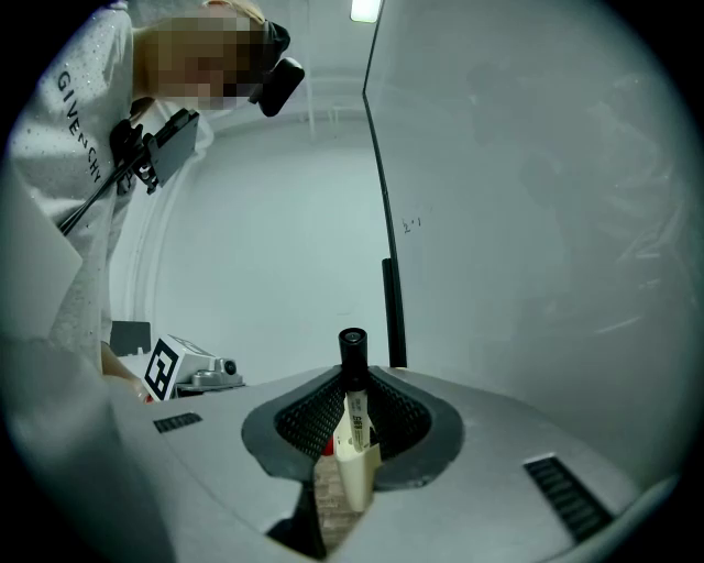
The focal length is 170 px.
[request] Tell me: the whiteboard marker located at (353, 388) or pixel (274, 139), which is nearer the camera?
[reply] whiteboard marker located at (353, 388)
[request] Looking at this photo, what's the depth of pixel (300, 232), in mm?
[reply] 1393
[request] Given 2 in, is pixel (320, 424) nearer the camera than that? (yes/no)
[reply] no
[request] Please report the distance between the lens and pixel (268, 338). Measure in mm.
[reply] 1243
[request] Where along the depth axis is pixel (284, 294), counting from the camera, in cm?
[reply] 130.3
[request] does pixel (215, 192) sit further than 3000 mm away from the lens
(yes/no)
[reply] no
